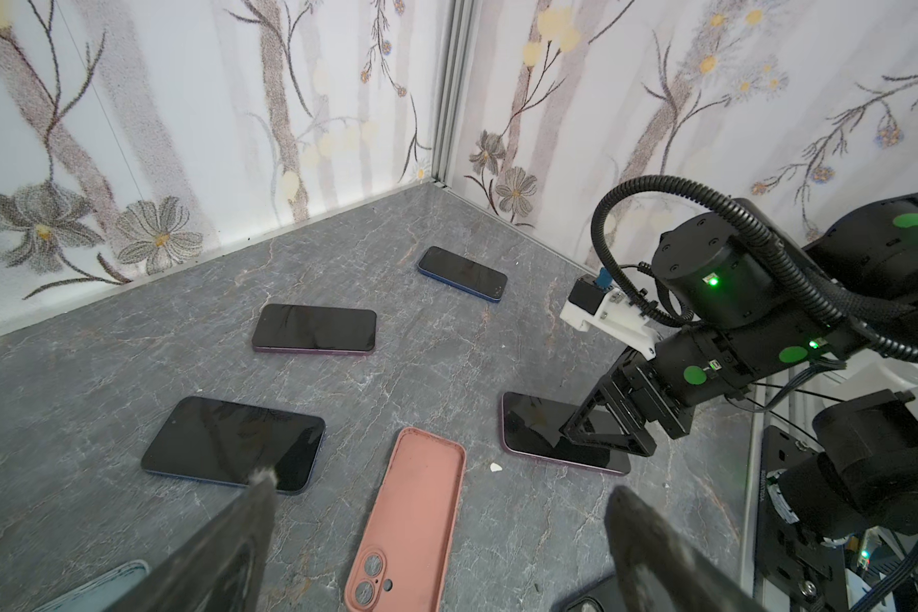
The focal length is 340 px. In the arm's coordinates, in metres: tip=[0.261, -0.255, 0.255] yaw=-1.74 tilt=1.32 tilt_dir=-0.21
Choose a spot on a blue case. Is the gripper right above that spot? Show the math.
Blue case: at (98, 589)
Going straight down, the gripper lands: below the image
Error right in the image ≈ -0.208 m
Error up in the image ≈ 0.024 m
Image right, in the arm's axes = (cos(yaw), sin(yaw)) = (cos(-1.74), sin(-1.74)) = (-0.168, -0.986)
Image up, in the arm's axes = (-sin(yaw), cos(yaw)) = (0.986, -0.168)
Move = error right × image right + error up × image up = -0.208 × (-0.168, -0.986) + 0.024 × (0.986, -0.168) = (0.059, 0.201) m
New position = tip + move = (0.261, -0.255) + (0.059, 0.201) = (0.320, -0.054) m
Length of the move = √(0.059² + 0.201²) = 0.209 m
Lined up (within 0.02 m)? 0.209 ≥ 0.02, so no
